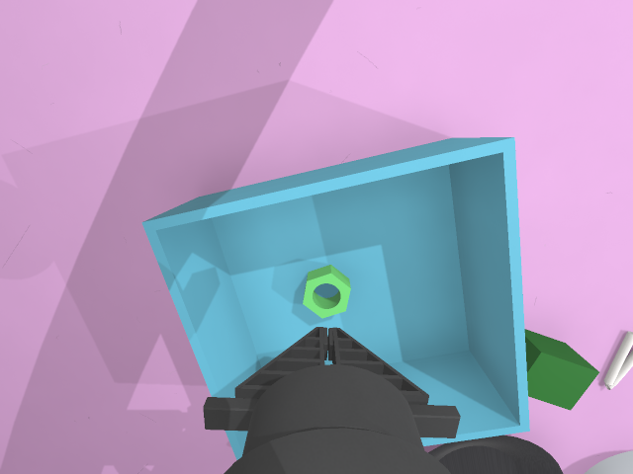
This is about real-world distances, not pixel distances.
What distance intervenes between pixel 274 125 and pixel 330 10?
7.7 centimetres

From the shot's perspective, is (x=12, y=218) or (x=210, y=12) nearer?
(x=210, y=12)

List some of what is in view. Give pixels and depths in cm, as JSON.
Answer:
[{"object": "bin", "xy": [395, 261], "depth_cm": 24.0}, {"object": "block", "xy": [556, 371], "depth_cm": 22.8}, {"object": "nut", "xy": [330, 302], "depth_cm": 24.2}]

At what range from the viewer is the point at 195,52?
205mm

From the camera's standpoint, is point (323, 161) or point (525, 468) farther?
point (525, 468)

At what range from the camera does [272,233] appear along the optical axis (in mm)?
236

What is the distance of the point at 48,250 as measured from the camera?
0.249m

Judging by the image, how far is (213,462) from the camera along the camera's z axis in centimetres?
31.0

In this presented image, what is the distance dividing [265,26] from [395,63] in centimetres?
8.5

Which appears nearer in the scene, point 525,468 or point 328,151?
point 328,151

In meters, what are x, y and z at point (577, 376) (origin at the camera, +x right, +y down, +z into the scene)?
(0.186, 0.100, 0.228)

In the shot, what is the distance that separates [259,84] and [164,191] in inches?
4.00

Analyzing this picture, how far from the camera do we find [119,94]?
0.214 m

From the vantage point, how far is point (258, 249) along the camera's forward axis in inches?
9.46

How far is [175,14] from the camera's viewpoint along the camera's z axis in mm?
199

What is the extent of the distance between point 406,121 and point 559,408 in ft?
0.917

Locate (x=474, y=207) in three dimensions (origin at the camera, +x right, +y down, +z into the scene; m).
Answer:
(0.094, -0.017, 0.191)

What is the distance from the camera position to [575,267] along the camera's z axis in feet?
0.787
